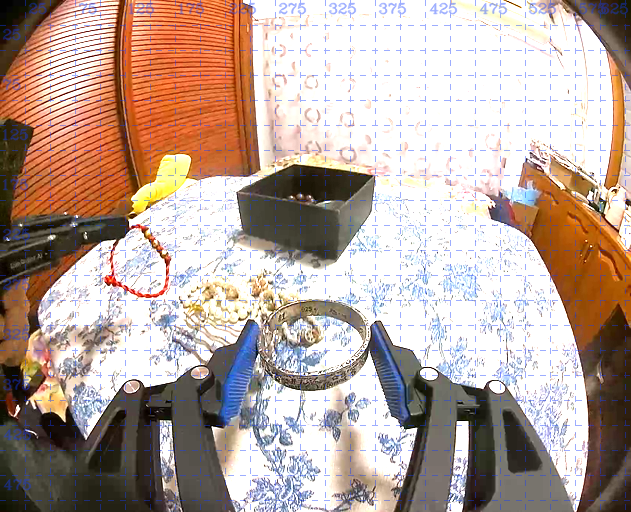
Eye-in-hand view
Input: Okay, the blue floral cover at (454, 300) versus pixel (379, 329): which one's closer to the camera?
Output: pixel (379, 329)
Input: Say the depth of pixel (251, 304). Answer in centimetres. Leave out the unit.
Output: 19.8
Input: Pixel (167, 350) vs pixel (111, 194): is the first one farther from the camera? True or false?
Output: False
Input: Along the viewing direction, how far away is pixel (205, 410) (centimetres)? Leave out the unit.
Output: 6.1
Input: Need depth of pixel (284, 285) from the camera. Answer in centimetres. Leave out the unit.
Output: 22.4
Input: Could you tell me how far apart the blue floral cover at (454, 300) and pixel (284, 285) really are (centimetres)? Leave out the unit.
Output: 16.2
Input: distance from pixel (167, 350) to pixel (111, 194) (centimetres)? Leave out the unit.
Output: 85.9
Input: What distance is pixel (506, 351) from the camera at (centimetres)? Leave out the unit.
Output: 15.0
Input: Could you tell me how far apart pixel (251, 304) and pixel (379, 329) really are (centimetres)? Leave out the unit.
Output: 12.2
